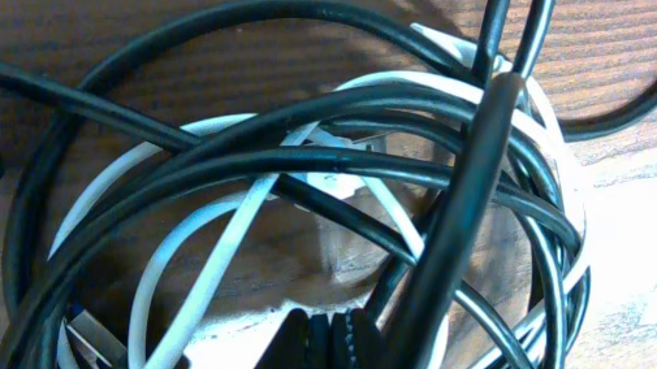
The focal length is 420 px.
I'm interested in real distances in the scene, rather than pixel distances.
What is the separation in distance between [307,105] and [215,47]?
0.024 metres

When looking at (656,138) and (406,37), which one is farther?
(656,138)

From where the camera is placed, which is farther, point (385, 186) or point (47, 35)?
point (385, 186)

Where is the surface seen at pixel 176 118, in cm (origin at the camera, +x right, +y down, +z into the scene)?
(-3.2, -1.4, 8.8)

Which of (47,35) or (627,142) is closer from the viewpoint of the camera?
(47,35)

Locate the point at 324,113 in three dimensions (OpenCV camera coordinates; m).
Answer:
(-0.001, -0.014, 0.085)

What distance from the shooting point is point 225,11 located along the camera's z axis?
85 mm

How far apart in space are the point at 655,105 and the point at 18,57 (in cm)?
17.2

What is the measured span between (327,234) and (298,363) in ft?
0.136

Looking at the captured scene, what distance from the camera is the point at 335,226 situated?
106mm

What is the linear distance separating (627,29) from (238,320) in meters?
0.141

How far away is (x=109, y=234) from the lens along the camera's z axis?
0.078 meters

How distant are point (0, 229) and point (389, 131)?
0.277ft

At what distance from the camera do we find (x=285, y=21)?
0.302 feet

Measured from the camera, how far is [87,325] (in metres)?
0.088

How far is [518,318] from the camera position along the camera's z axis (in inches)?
5.37

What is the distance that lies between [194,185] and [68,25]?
0.126 ft

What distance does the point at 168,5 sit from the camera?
3.29 inches

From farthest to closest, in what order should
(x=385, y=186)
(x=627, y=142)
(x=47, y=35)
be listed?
(x=627, y=142)
(x=385, y=186)
(x=47, y=35)

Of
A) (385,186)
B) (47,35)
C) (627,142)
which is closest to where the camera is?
(47,35)

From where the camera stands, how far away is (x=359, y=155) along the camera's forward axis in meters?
0.082

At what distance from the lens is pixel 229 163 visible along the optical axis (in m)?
0.079

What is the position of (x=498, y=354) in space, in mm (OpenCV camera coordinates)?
(50, 50, 124)
